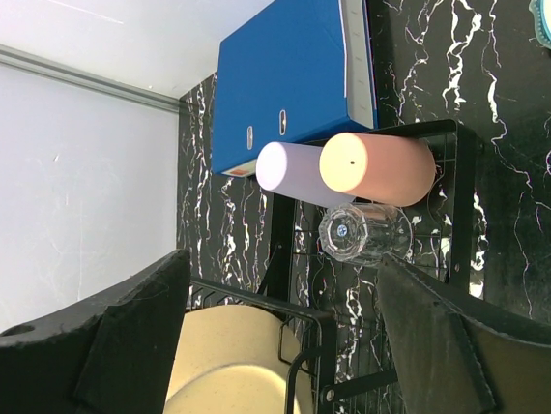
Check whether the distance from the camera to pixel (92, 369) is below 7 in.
yes
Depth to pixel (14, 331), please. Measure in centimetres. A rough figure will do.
8
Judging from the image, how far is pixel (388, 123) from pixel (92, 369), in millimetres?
514
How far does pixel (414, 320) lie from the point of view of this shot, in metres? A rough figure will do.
0.10
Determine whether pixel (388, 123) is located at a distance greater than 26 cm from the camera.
yes
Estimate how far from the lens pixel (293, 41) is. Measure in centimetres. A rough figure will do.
59
